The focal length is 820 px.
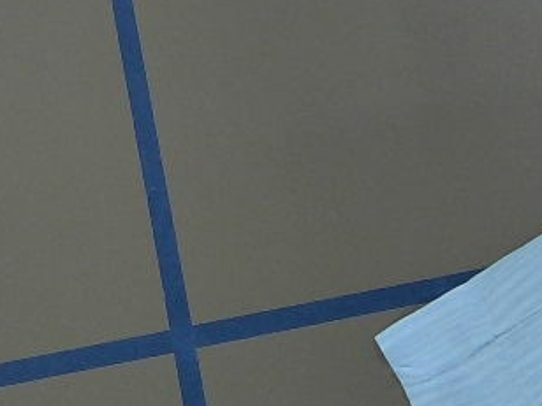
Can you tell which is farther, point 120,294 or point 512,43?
point 512,43

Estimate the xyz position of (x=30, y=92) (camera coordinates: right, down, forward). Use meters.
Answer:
(-0.112, -0.052, 0.374)

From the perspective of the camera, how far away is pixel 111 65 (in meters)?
0.378

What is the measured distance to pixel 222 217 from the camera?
371mm

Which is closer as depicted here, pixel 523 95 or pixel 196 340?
pixel 196 340

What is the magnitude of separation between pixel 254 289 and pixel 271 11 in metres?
0.131

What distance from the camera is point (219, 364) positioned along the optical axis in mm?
362

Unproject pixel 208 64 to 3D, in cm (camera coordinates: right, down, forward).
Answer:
(-2.9, -6.5, 38.1)

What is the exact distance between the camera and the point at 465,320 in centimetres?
36.8

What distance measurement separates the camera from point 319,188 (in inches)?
14.78

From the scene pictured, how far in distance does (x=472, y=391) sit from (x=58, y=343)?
0.179 m

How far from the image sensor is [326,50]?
1.263 ft

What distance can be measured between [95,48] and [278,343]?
0.160 m

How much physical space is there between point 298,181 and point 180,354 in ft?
0.304

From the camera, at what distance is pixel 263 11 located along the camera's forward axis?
1.266 feet

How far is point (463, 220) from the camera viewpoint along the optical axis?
37.7 centimetres

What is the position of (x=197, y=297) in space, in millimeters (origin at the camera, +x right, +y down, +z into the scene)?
(-33, 42, 366)

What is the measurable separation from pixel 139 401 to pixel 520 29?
245mm

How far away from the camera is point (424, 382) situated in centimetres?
36.4

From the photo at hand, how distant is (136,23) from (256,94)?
67 mm
